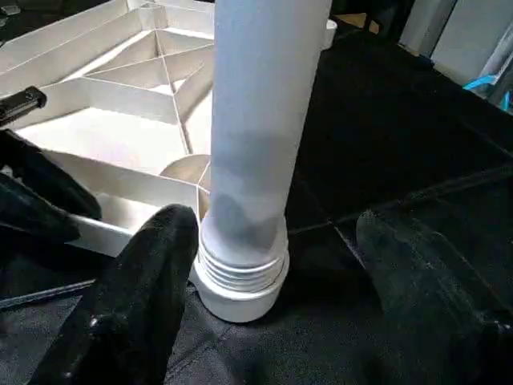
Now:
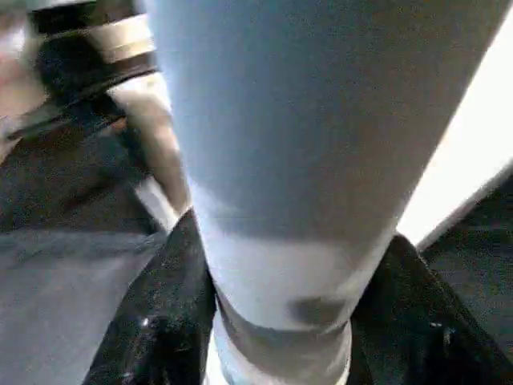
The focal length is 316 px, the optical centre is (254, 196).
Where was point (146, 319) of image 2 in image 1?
on the gripper
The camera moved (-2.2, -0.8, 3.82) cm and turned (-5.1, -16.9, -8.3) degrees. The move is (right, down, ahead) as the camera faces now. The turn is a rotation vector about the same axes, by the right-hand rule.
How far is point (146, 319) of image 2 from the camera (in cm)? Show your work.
Match in image 1: it moves with the camera, so can't triangulate
Depth by eye ≈ 6.0 cm
